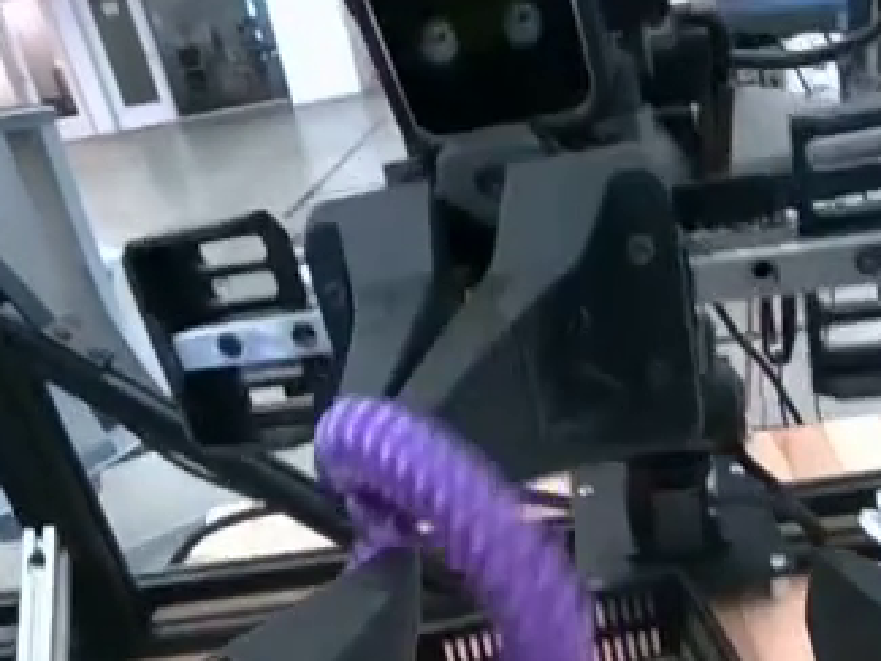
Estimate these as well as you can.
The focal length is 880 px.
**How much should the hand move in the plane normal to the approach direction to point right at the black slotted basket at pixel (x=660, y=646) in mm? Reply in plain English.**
The gripper is lined up with the black slotted basket at pixel (x=660, y=646) once it moves 59 millimeters right and 226 millimeters down.

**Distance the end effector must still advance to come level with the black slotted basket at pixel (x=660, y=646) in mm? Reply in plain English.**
Only counting the approach direction, the black slotted basket at pixel (x=660, y=646) is forward of the fingertip plane by 317 millimeters.

